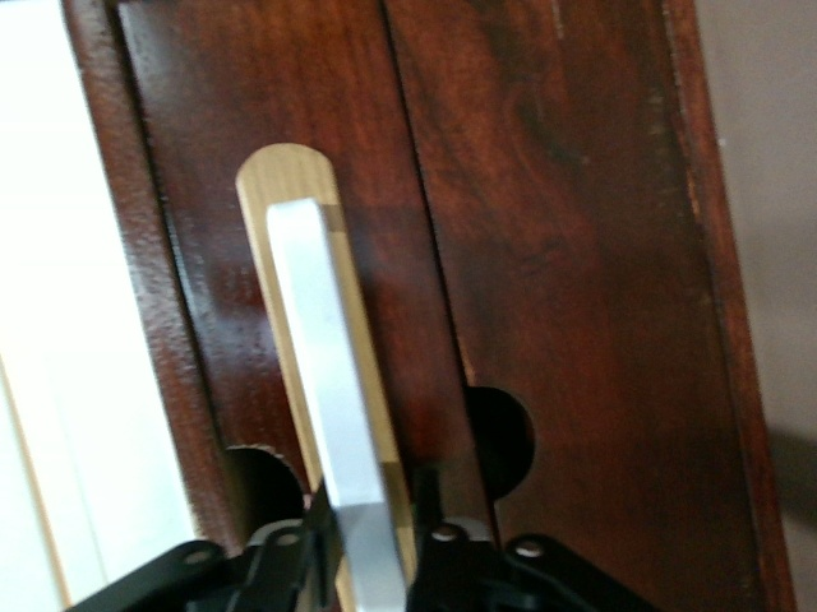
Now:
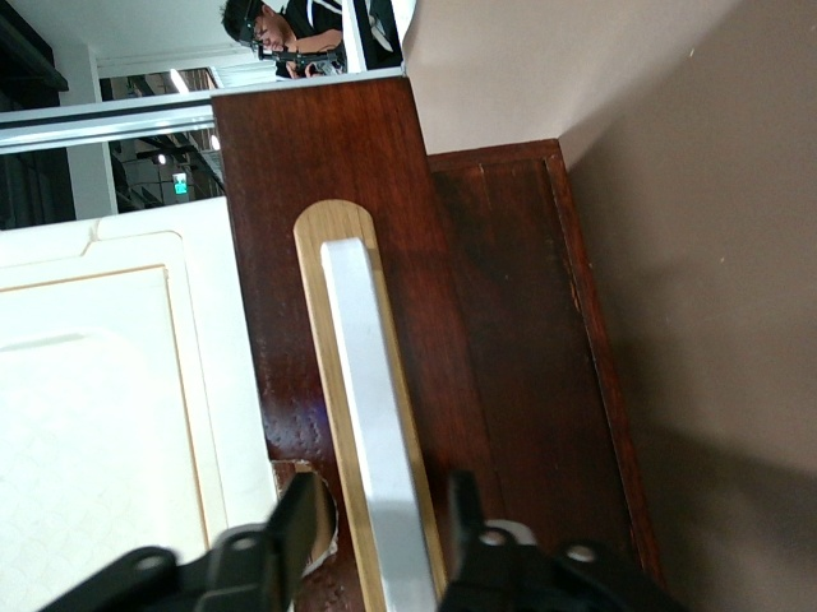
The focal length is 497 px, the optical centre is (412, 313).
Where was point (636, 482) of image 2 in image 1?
[768, 487]
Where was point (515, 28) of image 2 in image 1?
out of view
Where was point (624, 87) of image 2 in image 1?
out of view
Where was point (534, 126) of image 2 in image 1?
out of view
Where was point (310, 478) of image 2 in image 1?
on the gripper
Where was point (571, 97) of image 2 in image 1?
out of view
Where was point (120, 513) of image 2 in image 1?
out of view
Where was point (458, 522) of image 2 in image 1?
on the gripper
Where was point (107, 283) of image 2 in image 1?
out of view
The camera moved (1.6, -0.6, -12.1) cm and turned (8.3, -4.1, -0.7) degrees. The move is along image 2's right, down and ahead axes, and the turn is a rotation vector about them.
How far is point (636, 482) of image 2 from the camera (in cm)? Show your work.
Match in image 1: (768, 487)
Lens distortion: small
With the camera's turn undone = (768, 487) rotated by (-8.3, 4.1, 0.7) degrees = (849, 592)
Disparity in x = 849 - 636 = 213 px
Pixels from centre = 849 - 412 = 437 px
Depth = (focal length * move right - pixels from centre * move ahead) / disparity = (497 * 1.6 - 437 * (-12.1)) / 213 = (795.2 - (-5287.7)) / 213 = 6082.9 / 213 = 28.6 cm
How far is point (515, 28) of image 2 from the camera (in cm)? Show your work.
Match in image 1: out of view, so can't triangulate
Estimated depth: about 32.5 cm
